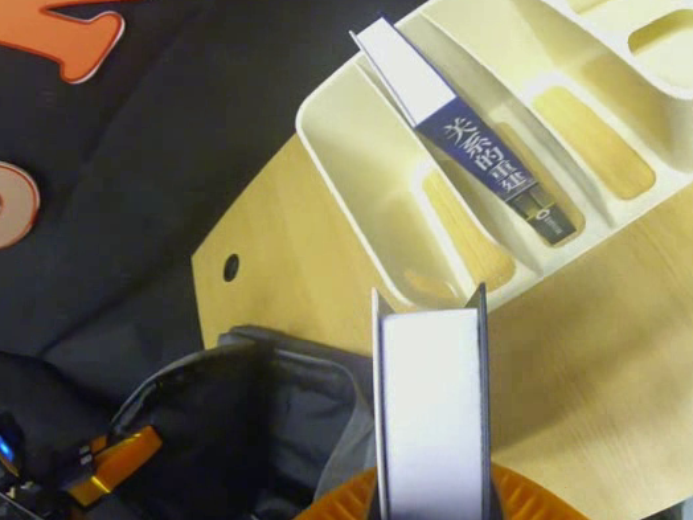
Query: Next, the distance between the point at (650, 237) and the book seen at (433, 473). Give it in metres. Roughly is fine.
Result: 0.31 meters
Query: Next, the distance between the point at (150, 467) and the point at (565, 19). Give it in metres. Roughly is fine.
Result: 0.60 meters
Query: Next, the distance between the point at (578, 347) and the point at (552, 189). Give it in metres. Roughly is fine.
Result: 0.17 meters
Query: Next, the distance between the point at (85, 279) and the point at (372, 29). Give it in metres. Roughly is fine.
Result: 0.83 meters
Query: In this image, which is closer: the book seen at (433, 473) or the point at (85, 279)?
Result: The book seen at (433, 473)
